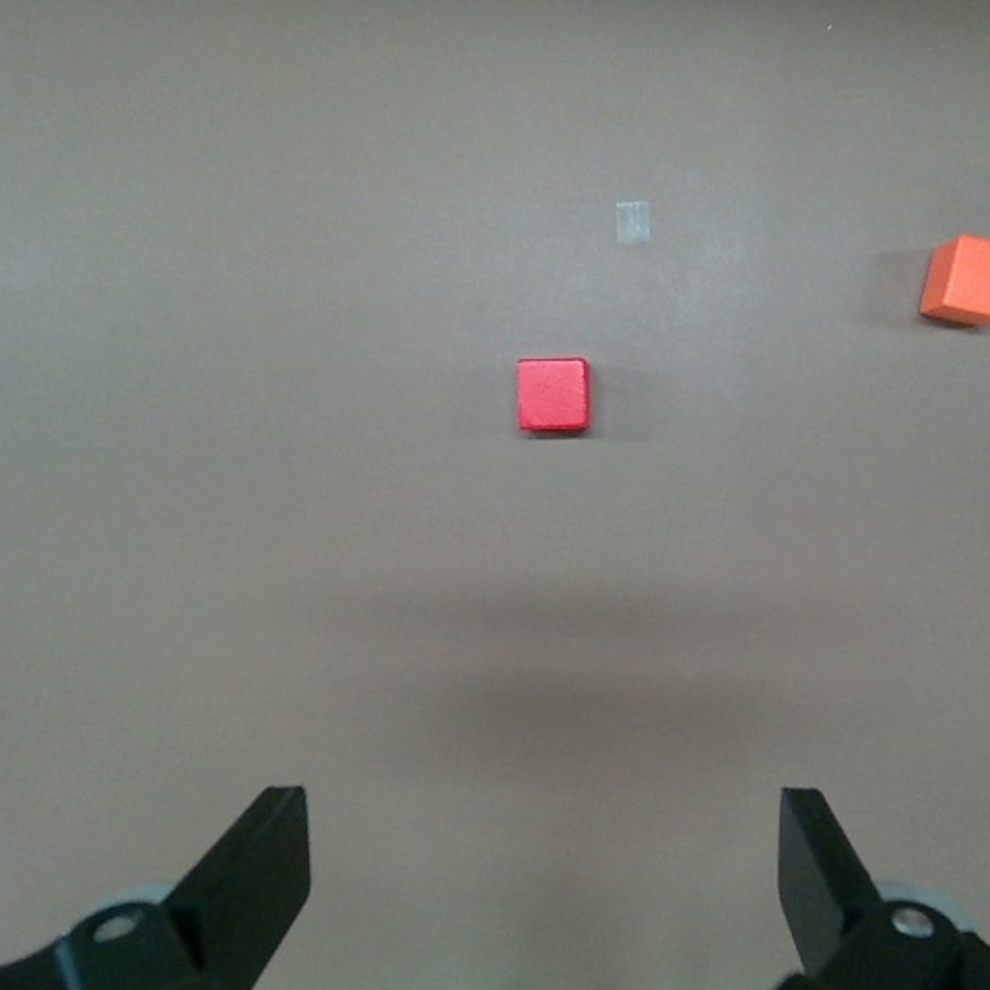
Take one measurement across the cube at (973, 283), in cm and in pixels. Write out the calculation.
Actual size ~ 5.7 cm
Edges: (965, 322), (984, 238)
Size in pixels = sqrt((984 - 965)**2 + (322 - 238)**2) = 86 px
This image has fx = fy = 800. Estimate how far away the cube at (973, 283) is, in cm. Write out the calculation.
Depth = focal length * actual size / size in pixels = 800 * 5.7 / 86 = 53.0 cm
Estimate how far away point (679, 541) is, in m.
0.62
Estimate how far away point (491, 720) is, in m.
0.64
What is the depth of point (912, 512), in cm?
61.1
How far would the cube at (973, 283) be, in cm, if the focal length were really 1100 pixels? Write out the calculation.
Depth = focal length * actual size / size in pixels = 1100 * 5.7 / 86 = 72.9 cm
